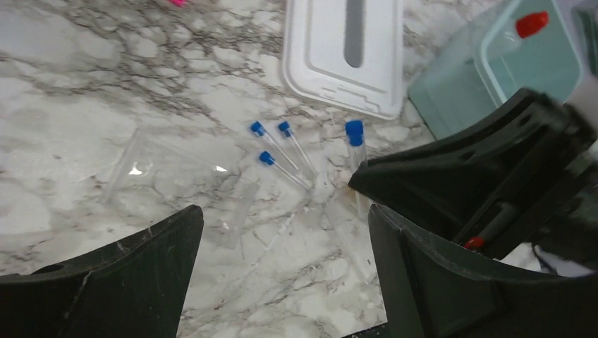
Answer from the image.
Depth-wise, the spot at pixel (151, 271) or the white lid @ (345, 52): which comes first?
The spot at pixel (151, 271) is closer.

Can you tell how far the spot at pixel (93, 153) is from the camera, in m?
Depth: 0.290 m.

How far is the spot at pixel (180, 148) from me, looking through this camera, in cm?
33.0 cm or so.

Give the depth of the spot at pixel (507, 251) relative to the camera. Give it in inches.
The depth is 7.0 in.

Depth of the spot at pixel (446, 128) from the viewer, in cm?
Somewhere near 50.8 cm.

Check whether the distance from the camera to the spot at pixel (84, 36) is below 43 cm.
Yes.

